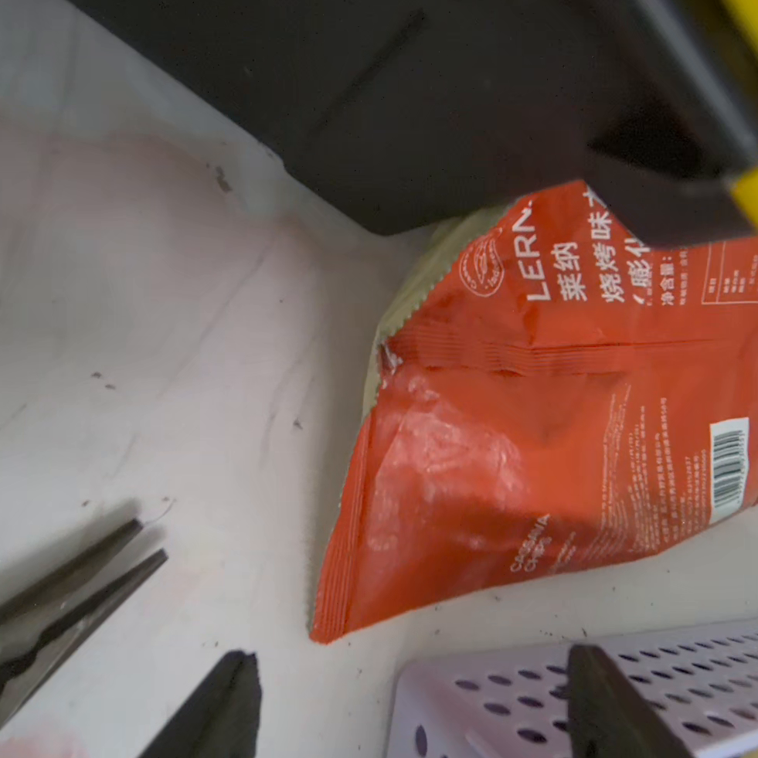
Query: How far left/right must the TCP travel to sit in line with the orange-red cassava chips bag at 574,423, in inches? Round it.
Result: right 2
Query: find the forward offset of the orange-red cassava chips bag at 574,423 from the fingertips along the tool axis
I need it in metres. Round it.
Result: 0.10
